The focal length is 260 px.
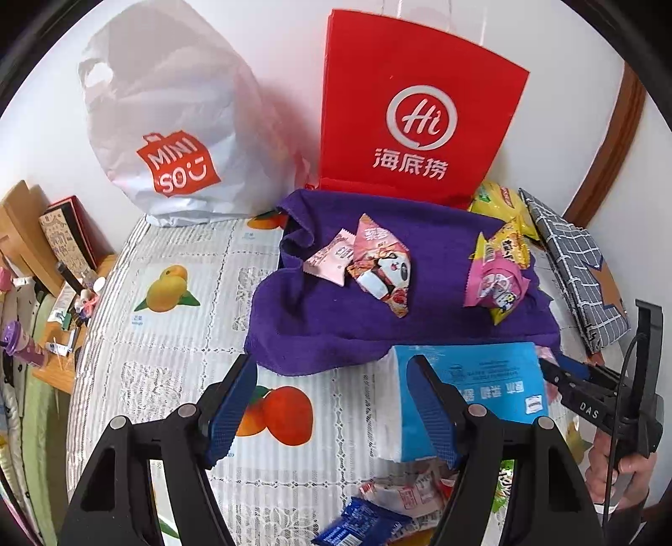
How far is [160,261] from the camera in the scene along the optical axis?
275 mm

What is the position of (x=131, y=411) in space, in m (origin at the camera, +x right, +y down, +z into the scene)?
(-0.194, 0.116, 0.173)

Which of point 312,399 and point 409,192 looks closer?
point 312,399

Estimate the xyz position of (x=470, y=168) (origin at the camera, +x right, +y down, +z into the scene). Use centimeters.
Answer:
(18.1, -16.2, 27.5)

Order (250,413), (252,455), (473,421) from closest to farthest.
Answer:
(473,421) < (252,455) < (250,413)

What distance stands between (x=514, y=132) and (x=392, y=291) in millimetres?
432

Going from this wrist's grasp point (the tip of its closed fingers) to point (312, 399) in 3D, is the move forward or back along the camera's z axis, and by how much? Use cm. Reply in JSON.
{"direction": "forward", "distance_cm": 7.8}

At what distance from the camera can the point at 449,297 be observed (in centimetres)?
27.8

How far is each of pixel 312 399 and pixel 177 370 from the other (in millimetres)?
132

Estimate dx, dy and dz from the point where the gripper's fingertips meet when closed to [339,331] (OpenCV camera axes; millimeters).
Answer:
(7, 2, 110)

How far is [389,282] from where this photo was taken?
0.741ft

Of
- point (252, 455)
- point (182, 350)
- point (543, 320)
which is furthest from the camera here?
point (543, 320)

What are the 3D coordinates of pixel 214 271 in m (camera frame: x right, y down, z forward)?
(-0.133, -0.023, 0.273)

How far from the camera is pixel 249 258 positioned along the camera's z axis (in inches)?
11.30

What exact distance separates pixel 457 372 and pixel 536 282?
21.4 cm

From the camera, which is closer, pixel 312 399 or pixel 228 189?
pixel 312 399

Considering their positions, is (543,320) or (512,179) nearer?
(543,320)

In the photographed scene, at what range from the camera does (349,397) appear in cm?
21.2

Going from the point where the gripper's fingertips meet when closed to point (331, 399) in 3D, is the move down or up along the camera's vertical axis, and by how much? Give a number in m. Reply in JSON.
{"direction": "down", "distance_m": 0.058}

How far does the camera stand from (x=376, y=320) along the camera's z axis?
0.827 ft

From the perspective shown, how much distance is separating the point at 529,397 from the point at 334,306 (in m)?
0.207

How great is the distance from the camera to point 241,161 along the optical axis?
0.792 feet

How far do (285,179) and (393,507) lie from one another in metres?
0.366

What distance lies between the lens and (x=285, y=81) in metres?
0.278

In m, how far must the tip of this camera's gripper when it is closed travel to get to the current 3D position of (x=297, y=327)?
0.098

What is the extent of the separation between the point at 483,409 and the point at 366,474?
154mm

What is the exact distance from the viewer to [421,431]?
14.7 centimetres
